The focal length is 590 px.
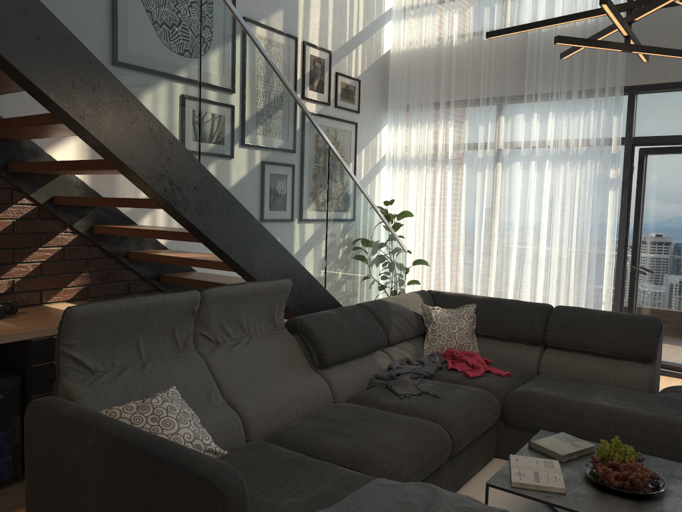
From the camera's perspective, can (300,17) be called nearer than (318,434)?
No

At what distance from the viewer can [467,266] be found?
19.5 feet

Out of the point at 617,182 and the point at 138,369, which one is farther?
the point at 617,182

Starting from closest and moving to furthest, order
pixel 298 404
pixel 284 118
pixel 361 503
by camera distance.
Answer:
pixel 361 503 → pixel 298 404 → pixel 284 118

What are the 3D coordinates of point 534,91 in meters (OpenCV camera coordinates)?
(1.78, -1.51, 5.42)

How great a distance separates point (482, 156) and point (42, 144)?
152 inches

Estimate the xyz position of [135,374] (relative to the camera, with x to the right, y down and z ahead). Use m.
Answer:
(-0.84, 0.48, 2.40)

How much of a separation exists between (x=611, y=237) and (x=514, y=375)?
2.16 meters

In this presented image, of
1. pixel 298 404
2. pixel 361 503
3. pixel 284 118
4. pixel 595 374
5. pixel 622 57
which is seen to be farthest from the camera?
pixel 622 57

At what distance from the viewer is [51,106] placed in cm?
225

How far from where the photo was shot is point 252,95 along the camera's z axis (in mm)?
3124

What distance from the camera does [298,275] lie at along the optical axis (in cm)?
348

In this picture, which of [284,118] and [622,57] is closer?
[284,118]

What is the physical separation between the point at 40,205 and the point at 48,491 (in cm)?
190

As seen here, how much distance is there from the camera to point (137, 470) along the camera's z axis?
1.76m

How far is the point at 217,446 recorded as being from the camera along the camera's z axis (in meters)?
2.32

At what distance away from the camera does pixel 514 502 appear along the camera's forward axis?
280cm

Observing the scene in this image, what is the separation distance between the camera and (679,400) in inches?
124

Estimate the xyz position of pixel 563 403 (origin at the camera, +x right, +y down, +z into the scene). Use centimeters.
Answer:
(116, 77, 308)

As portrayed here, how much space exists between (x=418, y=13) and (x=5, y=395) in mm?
5140

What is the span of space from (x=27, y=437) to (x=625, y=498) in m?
2.19

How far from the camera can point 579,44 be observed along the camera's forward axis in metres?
2.13

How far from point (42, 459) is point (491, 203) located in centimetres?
458
